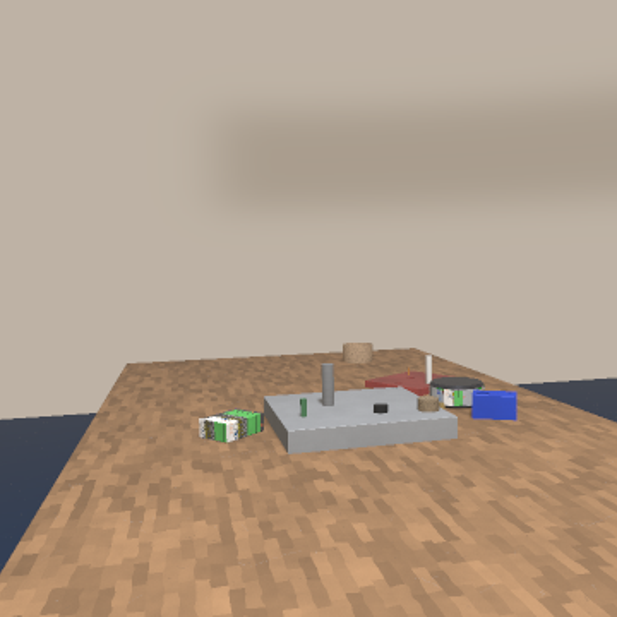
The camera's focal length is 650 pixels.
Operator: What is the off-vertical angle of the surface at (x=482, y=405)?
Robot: 2 deg.
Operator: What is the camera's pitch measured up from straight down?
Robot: 86 deg.
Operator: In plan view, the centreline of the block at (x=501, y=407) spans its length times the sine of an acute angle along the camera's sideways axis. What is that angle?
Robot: 73 deg.
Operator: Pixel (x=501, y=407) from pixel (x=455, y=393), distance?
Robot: 8.6 cm.
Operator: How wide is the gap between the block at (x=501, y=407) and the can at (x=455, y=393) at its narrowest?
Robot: 2.4 cm.
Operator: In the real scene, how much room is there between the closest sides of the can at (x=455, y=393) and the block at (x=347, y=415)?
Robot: 4.0 cm.
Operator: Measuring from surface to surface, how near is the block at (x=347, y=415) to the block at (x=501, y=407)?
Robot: 6.2 cm.
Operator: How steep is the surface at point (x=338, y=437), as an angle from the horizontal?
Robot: 90 deg.
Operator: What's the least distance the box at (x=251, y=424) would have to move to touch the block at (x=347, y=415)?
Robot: 1.3 cm.
